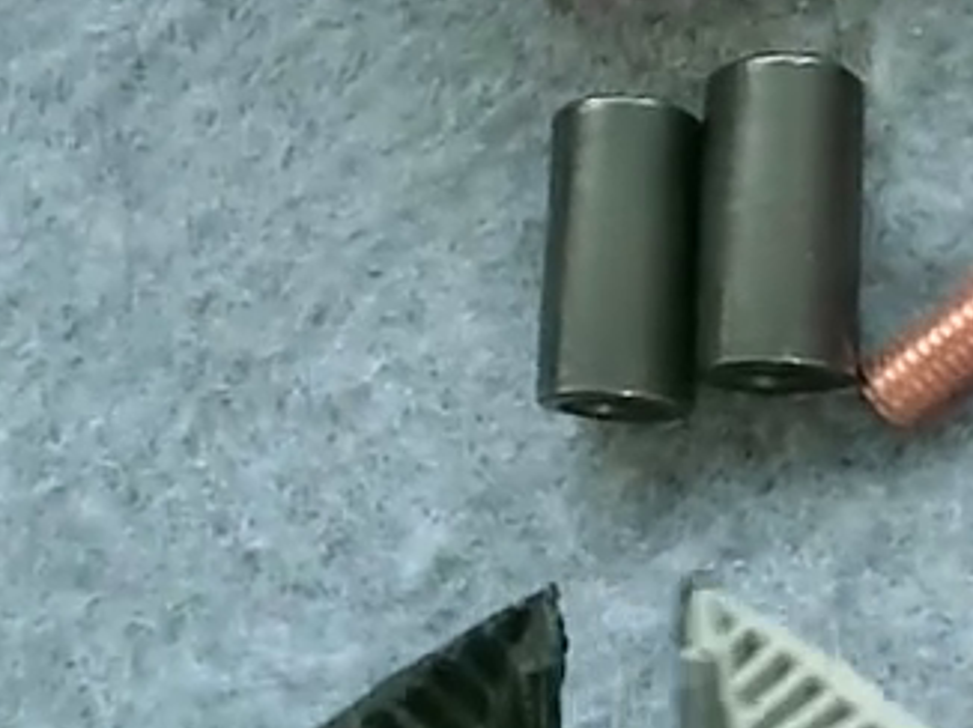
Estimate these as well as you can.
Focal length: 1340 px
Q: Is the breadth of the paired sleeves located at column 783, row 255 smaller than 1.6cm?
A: No
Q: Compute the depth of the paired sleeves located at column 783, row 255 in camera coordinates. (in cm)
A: 14.1cm
